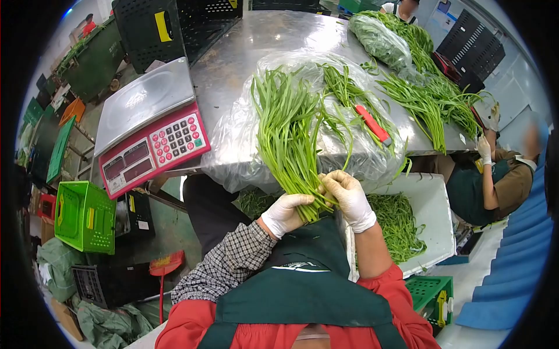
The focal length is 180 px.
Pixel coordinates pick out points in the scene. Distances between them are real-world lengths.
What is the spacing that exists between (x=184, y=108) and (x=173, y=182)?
3.537 ft

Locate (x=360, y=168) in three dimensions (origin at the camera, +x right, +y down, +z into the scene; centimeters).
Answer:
(19.1, -2.0, 43.4)

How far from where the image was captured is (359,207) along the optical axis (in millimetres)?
282

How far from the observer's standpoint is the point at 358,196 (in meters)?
0.288

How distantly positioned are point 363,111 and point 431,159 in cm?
70.7

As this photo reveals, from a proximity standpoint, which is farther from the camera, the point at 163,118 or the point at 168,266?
the point at 168,266

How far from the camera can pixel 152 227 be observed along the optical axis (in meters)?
1.001

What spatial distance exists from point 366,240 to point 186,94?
0.456m

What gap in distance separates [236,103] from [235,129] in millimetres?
79

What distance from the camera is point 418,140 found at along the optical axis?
1.580 feet

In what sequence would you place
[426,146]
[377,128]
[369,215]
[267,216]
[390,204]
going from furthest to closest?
[390,204] → [426,146] → [377,128] → [267,216] → [369,215]

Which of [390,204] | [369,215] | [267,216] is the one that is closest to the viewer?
[369,215]

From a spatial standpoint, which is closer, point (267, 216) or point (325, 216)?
point (267, 216)

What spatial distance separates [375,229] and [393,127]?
1.055 ft

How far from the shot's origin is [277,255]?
348 millimetres

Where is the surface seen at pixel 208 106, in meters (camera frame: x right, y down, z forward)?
(-0.210, -0.188, 0.421)

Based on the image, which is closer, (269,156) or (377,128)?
(269,156)

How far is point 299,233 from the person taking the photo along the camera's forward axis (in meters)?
0.462

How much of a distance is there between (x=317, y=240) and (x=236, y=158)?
29.8 centimetres

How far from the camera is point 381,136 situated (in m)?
0.425

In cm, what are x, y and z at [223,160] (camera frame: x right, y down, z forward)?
(-13.2, -3.3, 36.0)

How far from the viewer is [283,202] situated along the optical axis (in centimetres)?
32.0

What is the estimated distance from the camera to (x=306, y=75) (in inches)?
17.51
